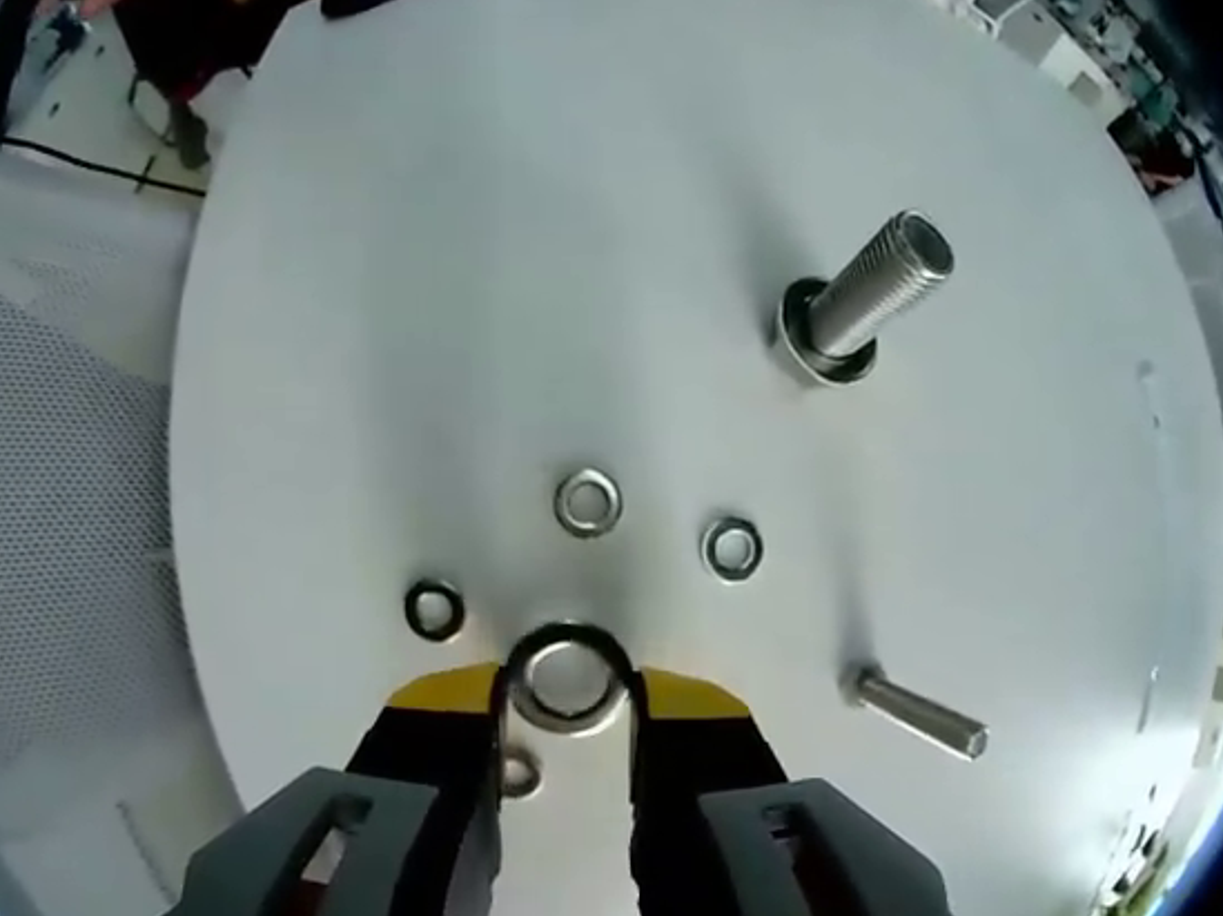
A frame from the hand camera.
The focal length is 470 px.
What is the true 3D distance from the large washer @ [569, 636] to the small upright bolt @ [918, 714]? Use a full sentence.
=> The direct distance between the large washer @ [569, 636] and the small upright bolt @ [918, 714] works out to 9.9 cm.
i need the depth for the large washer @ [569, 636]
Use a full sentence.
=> In this image, the depth of the large washer @ [569, 636] is roughly 12.2 cm.
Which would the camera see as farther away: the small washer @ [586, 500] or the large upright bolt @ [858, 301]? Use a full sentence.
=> From the camera's viewpoint, the farther of the small washer @ [586, 500] and the large upright bolt @ [858, 301] is the small washer.
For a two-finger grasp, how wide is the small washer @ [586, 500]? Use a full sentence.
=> The estimated width of the small washer @ [586, 500] is 1.9 cm.
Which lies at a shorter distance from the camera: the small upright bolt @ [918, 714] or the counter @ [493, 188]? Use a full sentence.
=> In this photo, of the small upright bolt @ [918, 714] and the counter @ [493, 188], the one closer to the camera is the small upright bolt.
